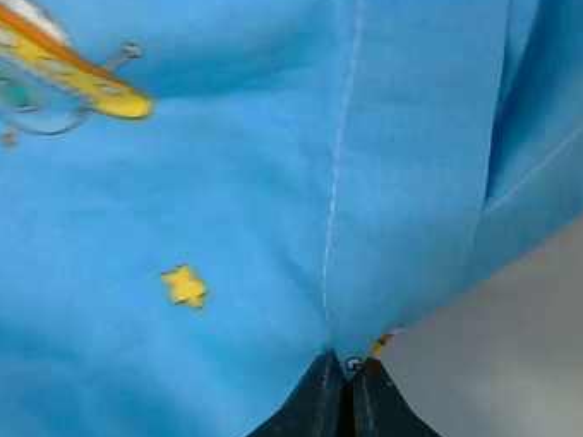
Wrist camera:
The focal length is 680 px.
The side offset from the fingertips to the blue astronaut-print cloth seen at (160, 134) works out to 4.5 centimetres to the left.
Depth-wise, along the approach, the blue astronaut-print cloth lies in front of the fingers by 5.0 centimetres.
